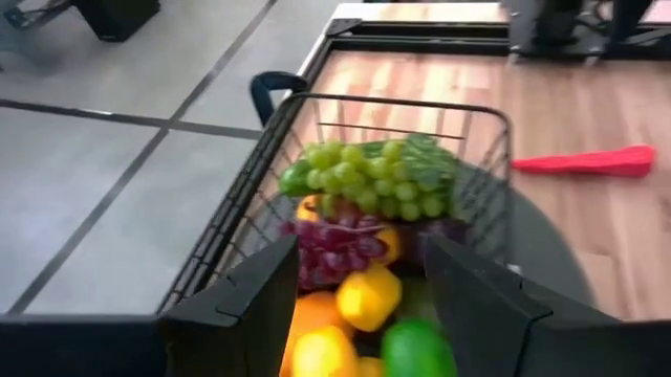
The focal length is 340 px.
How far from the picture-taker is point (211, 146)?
1.809 meters

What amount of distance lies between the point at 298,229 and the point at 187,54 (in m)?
2.679

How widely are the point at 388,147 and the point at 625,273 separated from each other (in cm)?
25.8

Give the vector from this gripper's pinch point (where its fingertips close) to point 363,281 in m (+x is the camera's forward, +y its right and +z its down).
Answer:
(0.163, 0.010, 0.053)

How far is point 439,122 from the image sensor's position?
1.524ft

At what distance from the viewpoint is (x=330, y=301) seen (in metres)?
0.291

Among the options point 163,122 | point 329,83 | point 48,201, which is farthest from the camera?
point 163,122

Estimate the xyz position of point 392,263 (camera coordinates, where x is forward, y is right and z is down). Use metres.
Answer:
(0.322, 0.052, 0.068)

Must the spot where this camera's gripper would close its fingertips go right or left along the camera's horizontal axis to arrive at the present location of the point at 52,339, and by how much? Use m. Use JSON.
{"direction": "left", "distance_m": 0.039}

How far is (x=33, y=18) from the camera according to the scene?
266.5 cm

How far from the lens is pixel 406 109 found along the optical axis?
19.65 inches

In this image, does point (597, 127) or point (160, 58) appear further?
point (160, 58)

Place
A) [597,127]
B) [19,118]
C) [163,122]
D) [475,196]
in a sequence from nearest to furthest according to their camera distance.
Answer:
[475,196] → [597,127] → [163,122] → [19,118]

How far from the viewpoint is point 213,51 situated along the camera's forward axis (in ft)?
8.125

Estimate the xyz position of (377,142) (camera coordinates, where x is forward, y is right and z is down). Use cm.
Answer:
(31.5, 3.7, -4.5)

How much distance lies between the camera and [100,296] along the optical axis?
1.349 metres

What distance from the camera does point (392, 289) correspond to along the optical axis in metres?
0.280

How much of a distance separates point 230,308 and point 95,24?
3637 mm

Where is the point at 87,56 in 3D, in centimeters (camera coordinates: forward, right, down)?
(271.9, -202.5, -109.8)

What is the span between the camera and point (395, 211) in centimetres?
29.4

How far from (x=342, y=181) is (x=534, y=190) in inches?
9.66

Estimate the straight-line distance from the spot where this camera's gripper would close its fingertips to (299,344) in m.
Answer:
0.173

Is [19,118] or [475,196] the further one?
[19,118]

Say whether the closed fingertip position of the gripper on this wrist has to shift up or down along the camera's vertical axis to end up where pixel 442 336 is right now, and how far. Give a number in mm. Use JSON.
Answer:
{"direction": "down", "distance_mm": 85}

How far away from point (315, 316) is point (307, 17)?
270.3cm

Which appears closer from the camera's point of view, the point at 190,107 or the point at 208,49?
the point at 190,107

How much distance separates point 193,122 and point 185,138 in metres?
0.142
